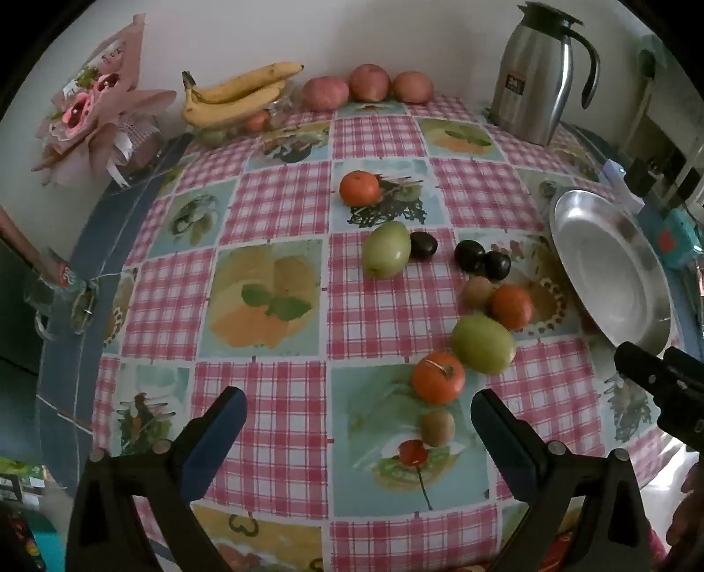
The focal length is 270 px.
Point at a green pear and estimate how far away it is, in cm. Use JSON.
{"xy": [387, 247], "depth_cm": 20.4}
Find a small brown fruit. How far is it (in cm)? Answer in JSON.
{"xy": [436, 423], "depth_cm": 16.0}
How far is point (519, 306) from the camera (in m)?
0.181
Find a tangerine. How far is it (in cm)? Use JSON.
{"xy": [360, 189], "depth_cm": 24.5}
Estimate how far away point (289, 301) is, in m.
0.229
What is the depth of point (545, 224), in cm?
24.9
